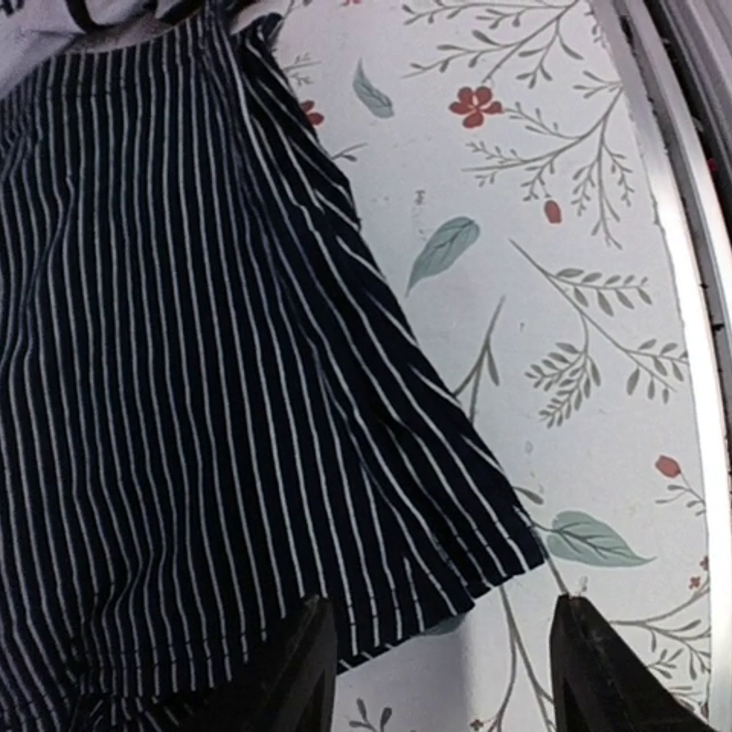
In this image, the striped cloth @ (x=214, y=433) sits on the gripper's left.
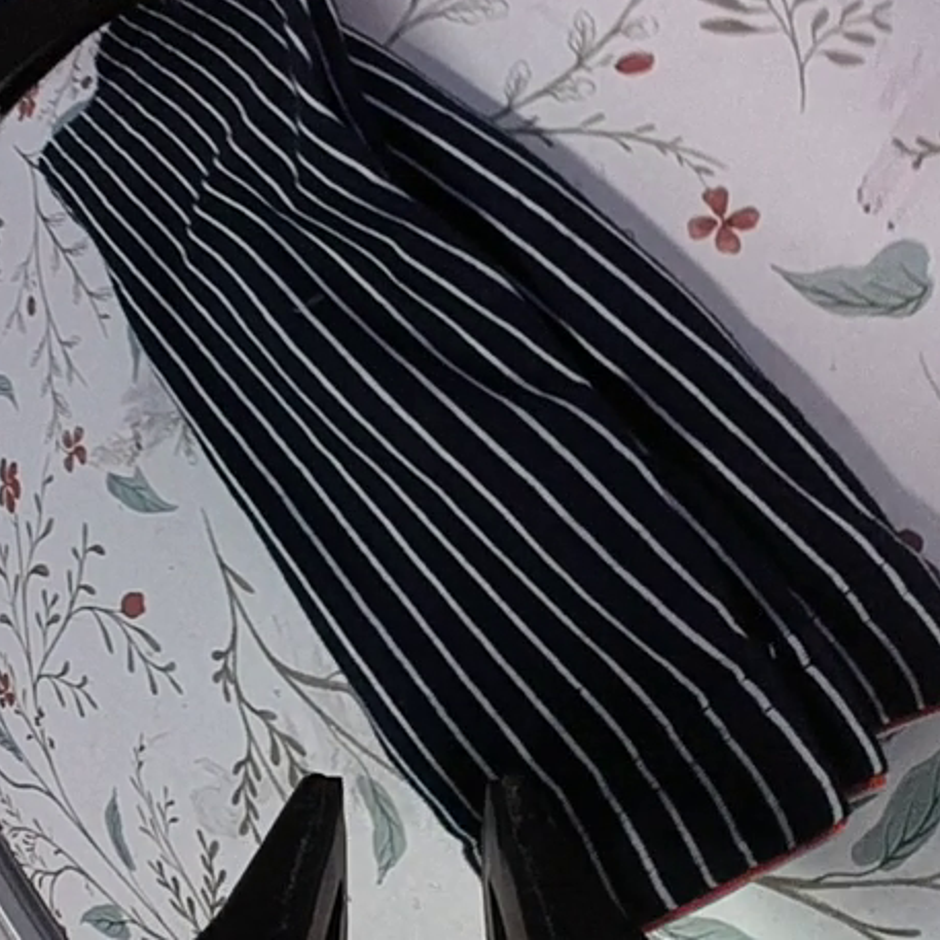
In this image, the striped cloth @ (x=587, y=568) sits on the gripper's right.
